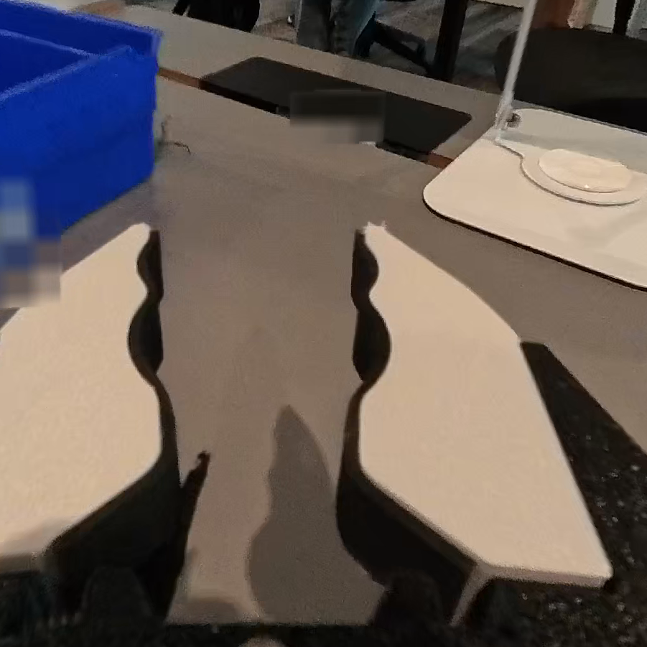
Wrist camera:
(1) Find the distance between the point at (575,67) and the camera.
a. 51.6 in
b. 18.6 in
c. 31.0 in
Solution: a.
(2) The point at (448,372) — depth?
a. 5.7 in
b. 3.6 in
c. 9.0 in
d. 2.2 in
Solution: b.
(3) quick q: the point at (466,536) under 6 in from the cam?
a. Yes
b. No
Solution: a.
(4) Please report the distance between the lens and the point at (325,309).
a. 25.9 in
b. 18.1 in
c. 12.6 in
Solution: c.
